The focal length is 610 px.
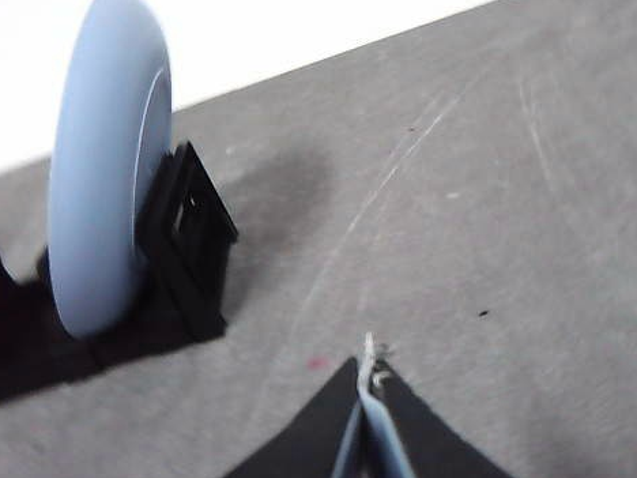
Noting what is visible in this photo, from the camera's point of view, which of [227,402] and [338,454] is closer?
[338,454]

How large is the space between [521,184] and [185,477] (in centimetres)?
25.8

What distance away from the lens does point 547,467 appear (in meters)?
0.22

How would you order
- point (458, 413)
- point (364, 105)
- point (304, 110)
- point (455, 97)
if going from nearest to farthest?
point (458, 413), point (455, 97), point (364, 105), point (304, 110)

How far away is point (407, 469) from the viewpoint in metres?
0.08

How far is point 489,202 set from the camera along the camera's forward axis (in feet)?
1.25

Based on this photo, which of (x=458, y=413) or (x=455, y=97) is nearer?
(x=458, y=413)

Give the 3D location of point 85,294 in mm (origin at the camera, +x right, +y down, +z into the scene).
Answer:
(-116, 28, 318)

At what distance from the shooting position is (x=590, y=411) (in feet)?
0.77

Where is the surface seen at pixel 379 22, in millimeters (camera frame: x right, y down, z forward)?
(74, -261, 746)

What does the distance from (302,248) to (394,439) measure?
32.7 cm

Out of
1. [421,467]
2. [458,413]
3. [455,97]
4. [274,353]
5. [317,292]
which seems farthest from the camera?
[455,97]

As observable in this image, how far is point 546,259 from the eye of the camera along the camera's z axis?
1.044 feet

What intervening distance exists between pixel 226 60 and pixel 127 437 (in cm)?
53.9

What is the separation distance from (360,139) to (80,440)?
318 millimetres

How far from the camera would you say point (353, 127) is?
558 mm

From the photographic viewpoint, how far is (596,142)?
1.292ft

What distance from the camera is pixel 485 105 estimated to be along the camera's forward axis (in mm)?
497

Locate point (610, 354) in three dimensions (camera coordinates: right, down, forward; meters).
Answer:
(0.125, 0.050, 0.254)

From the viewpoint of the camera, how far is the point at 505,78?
0.53 m

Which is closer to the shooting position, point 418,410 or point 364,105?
point 418,410

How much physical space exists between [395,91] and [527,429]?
0.41 m

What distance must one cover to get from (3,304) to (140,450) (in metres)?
0.22
